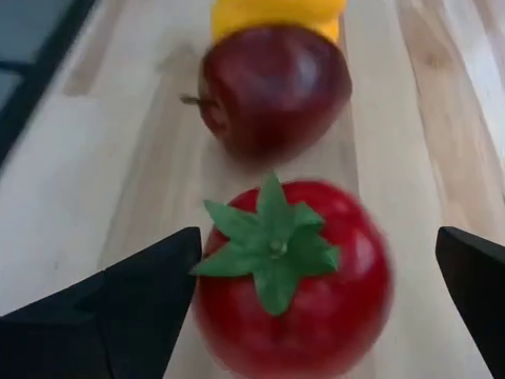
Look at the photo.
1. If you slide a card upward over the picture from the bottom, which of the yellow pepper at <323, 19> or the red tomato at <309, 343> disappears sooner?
The red tomato
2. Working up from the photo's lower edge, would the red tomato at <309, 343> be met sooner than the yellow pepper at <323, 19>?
Yes
